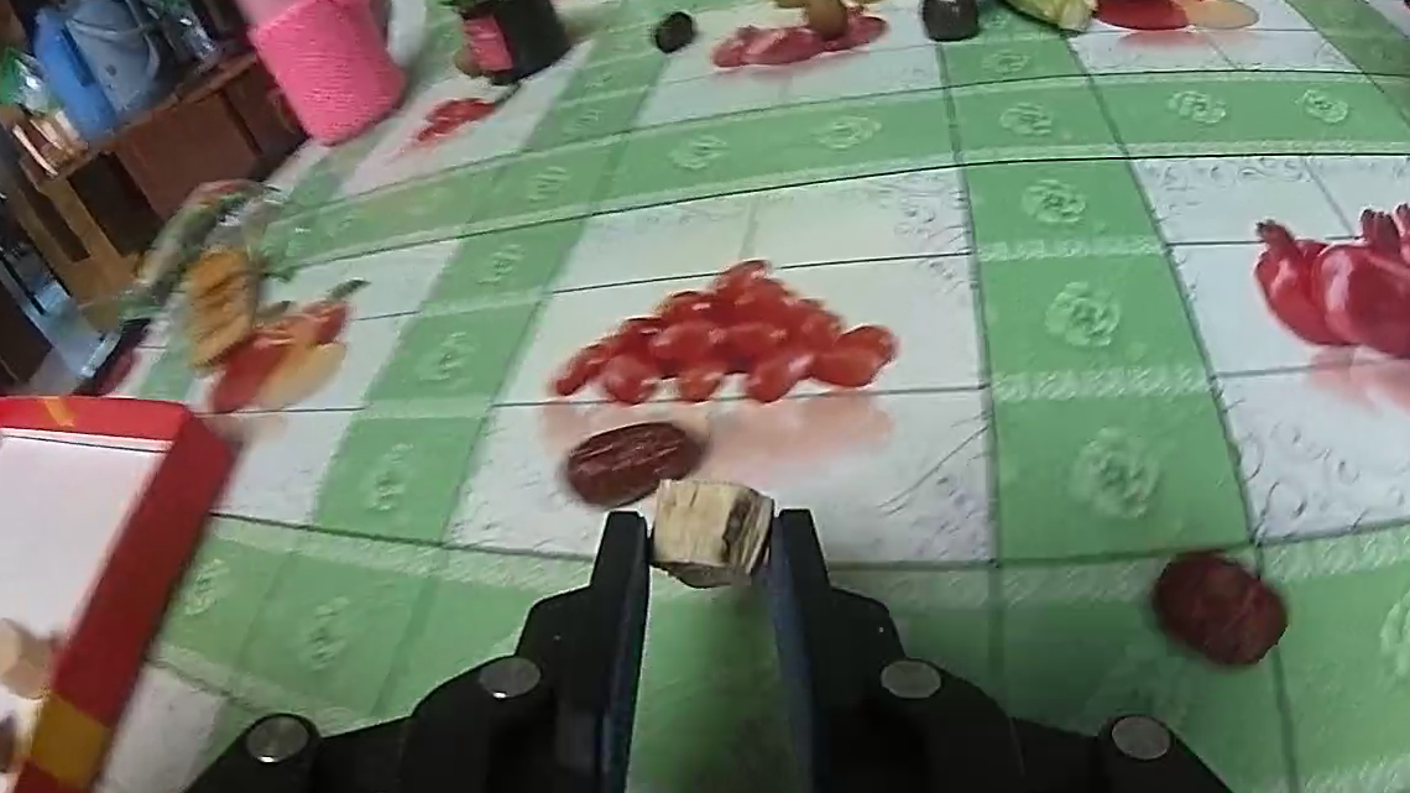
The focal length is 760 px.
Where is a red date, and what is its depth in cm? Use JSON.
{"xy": [633, 458], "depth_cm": 18.6}
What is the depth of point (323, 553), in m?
0.20
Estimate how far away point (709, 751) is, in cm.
13.1
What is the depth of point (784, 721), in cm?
13.2
